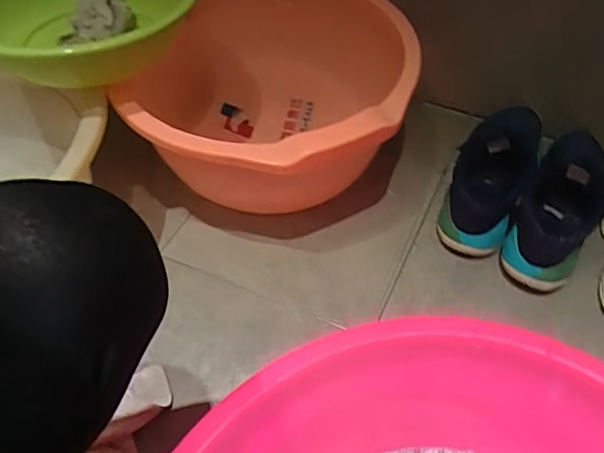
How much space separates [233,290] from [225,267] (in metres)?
0.035

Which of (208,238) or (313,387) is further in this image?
(208,238)

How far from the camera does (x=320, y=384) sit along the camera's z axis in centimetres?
49.3

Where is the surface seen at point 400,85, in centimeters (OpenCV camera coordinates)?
(11.7, -16.5, 64.9)

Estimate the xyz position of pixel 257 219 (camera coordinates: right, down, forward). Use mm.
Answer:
(-60, -10, 789)

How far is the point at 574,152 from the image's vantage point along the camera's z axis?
2.224ft

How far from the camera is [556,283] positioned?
0.681 metres

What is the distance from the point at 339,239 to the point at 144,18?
0.403 meters

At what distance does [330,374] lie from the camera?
492 millimetres

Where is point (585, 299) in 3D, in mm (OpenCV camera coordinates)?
(371, 96, 700)

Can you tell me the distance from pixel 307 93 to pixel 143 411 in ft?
1.992

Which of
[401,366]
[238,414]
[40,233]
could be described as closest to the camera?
[40,233]

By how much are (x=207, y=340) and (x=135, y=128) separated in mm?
258

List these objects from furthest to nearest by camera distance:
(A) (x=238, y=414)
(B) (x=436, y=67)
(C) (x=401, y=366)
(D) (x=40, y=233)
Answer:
(B) (x=436, y=67) > (C) (x=401, y=366) > (A) (x=238, y=414) > (D) (x=40, y=233)

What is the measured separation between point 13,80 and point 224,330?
0.451m

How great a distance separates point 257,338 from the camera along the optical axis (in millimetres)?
685

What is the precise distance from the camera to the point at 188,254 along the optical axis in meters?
0.751

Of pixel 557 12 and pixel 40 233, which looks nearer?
pixel 40 233

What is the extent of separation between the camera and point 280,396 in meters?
0.476

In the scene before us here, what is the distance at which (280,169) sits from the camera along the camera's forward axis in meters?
0.619

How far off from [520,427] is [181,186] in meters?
0.512

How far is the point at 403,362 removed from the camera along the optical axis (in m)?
0.510

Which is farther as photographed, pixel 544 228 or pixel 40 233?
pixel 544 228
